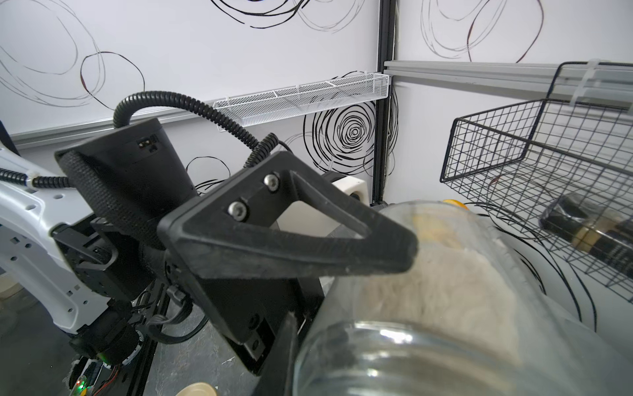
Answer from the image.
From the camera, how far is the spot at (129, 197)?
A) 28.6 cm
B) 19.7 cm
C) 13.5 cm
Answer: C)
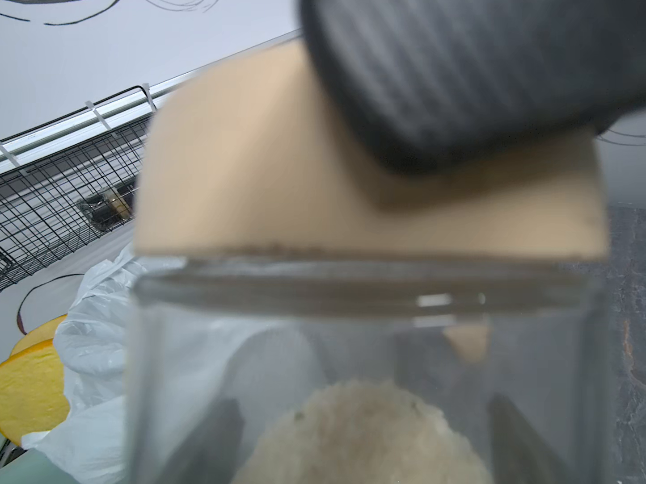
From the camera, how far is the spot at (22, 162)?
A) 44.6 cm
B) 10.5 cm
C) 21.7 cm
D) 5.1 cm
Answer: A)
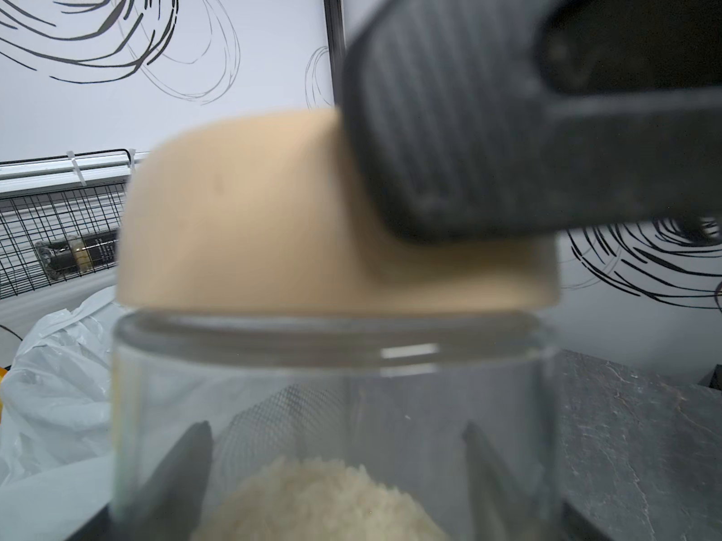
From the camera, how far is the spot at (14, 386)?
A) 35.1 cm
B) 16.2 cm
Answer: B)
